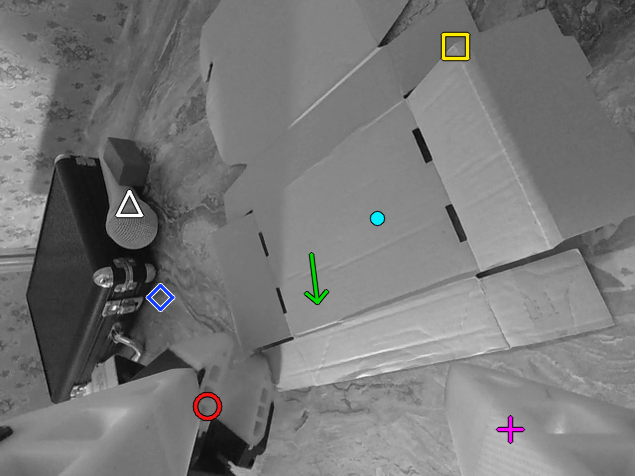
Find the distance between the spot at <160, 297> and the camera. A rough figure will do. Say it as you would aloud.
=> forty-four centimetres
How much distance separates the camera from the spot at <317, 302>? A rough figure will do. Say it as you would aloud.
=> twenty-seven centimetres
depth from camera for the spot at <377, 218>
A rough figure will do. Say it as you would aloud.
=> twenty-four centimetres
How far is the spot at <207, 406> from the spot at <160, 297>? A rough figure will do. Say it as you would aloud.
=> twenty-four centimetres
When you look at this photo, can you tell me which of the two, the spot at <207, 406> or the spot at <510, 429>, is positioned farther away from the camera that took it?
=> the spot at <207, 406>
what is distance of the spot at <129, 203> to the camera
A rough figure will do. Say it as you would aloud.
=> forty-one centimetres
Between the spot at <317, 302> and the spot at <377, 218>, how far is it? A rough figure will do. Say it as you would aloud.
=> eight centimetres
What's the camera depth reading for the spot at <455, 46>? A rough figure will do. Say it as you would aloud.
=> seventeen centimetres
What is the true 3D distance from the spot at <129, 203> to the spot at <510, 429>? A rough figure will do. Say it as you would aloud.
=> forty-two centimetres
